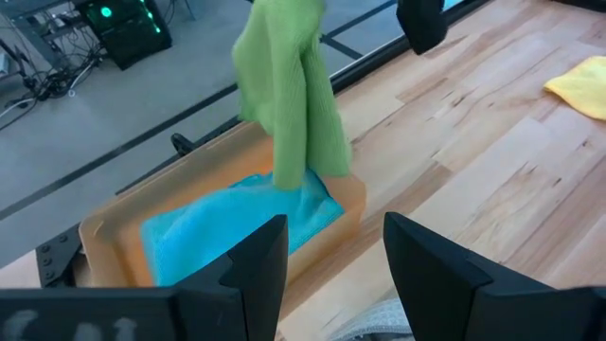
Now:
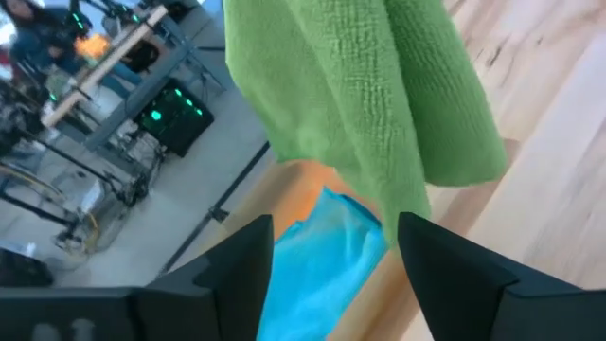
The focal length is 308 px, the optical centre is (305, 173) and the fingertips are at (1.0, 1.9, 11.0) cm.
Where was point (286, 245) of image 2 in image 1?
[243, 190]
